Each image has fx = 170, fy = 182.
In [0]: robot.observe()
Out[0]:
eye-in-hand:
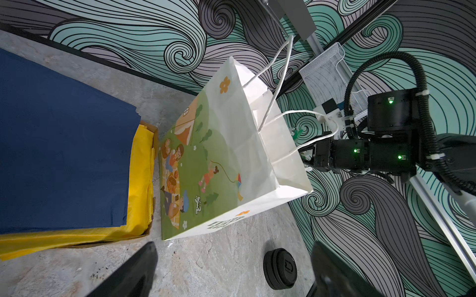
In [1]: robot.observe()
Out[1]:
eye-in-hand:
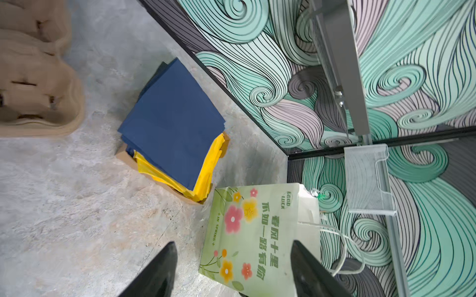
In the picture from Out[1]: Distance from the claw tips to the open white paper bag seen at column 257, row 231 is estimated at 0.30 m.
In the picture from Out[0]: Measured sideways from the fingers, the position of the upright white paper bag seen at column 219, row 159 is 0.02 m to the left.
